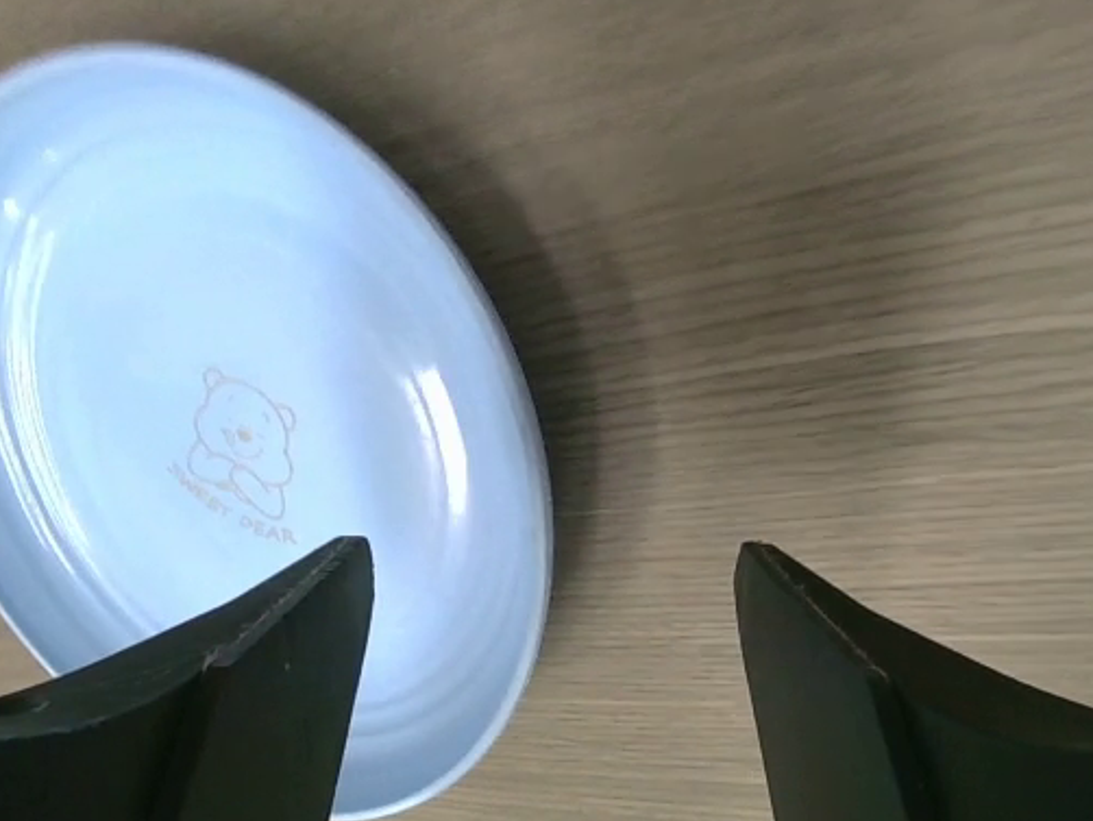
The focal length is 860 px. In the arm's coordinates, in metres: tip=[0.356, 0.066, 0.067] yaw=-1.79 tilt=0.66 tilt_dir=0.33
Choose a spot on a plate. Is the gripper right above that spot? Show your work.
Plate: pixel (197, 349)
Where the gripper would land: (633, 474)
Gap right in the image ≈ -0.117 m
Gap up in the image ≈ 0.020 m
Image right, in the arm's axes = (cos(yaw), sin(yaw)) = (cos(-1.79), sin(-1.79)) = (-0.217, -0.976)
Image up, in the arm's axes = (-sin(yaw), cos(yaw)) = (0.976, -0.217)
Move = gap right · image right + gap up · image up = -0.117 · (-0.217, -0.976) + 0.020 · (0.976, -0.217) = (0.045, 0.110) m
Target = tip + move = (0.356, 0.066) + (0.045, 0.110) = (0.401, 0.176) m
Distance to move = √(0.045² + 0.110²) = 0.119 m
Lined up (within 0.02 m)? 0.119 ≥ 0.02, so no
